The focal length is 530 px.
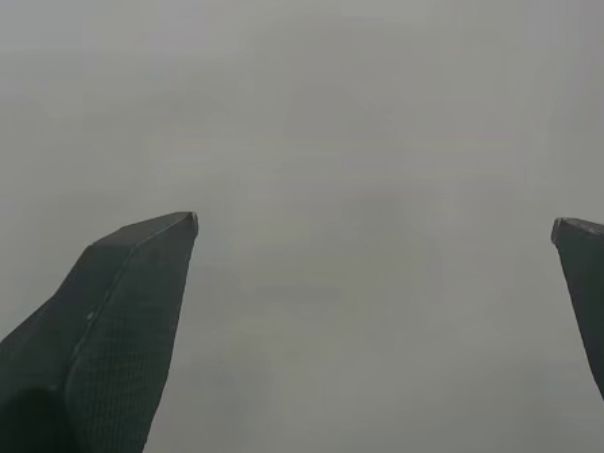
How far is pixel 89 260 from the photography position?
0.241 feet

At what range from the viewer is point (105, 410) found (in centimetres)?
6.6

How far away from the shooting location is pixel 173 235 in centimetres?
9.1

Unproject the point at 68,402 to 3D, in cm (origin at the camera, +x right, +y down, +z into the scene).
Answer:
(-2.5, 1.9, 6.0)

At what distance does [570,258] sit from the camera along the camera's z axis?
3.55 inches

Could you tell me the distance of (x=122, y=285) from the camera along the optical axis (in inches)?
2.74

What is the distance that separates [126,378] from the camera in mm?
71

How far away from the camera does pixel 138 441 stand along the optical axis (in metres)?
0.074

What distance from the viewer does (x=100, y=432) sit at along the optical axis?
64 mm

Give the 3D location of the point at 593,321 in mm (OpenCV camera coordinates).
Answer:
(46, 15, 82)

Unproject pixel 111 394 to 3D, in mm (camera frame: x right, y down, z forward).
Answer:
(-23, 20, 67)

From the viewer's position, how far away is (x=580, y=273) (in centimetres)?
8.7
